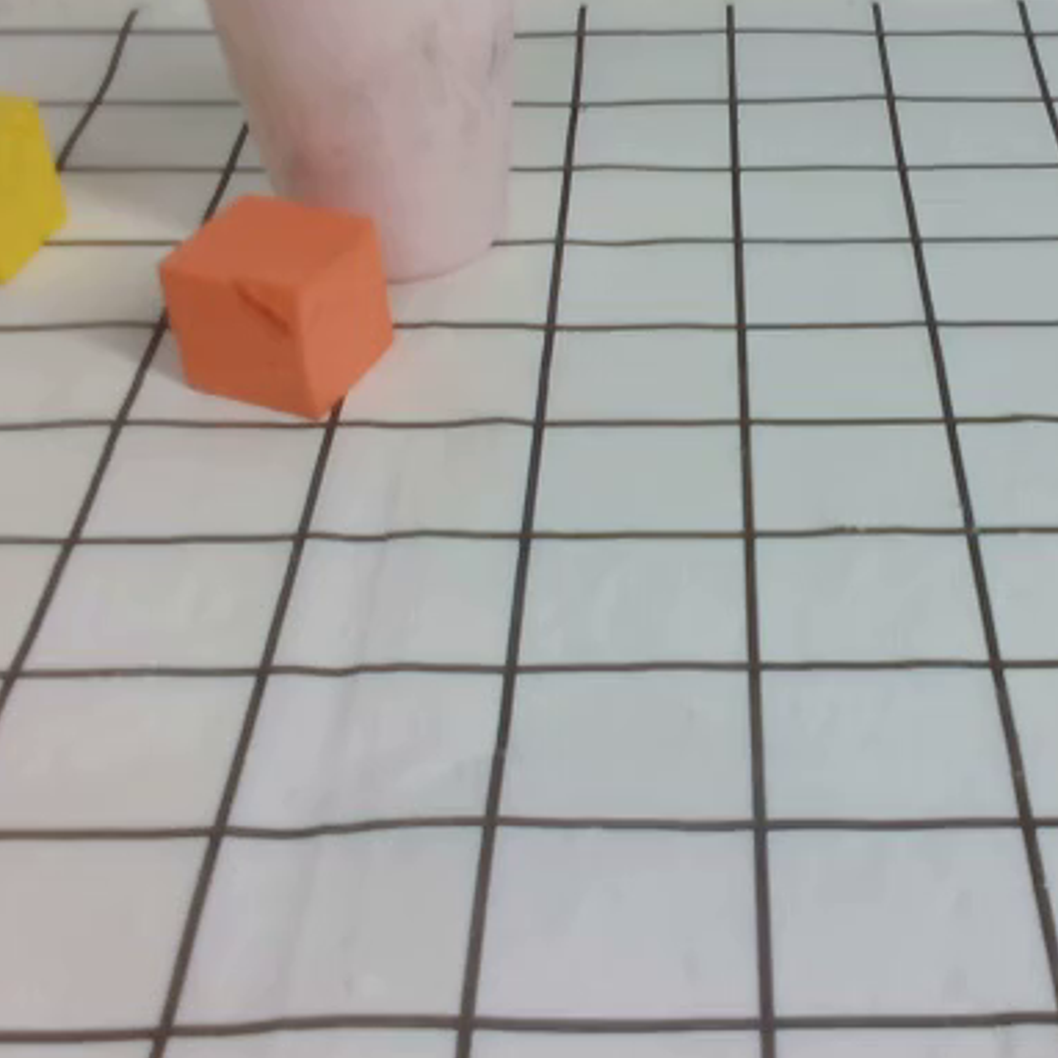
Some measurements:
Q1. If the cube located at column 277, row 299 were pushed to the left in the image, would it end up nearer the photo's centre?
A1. No

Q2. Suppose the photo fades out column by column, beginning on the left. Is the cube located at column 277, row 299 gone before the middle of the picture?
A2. Yes

